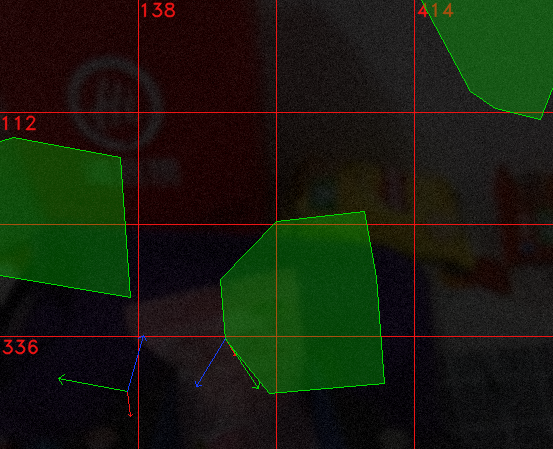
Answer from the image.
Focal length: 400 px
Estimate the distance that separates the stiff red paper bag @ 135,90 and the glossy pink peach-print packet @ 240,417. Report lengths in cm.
around 26.6 centimeters
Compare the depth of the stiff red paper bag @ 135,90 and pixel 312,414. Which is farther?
the stiff red paper bag @ 135,90
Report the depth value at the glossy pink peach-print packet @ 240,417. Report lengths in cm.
around 9.0 centimeters
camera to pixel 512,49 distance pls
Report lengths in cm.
around 36.4 centimeters
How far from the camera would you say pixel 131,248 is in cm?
around 35.9 centimeters
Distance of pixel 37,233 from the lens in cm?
around 34.6 centimeters
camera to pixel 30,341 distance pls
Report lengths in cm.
around 28.3 centimeters
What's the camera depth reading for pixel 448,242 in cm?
around 36.2 centimeters
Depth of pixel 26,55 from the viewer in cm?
around 26.2 centimeters
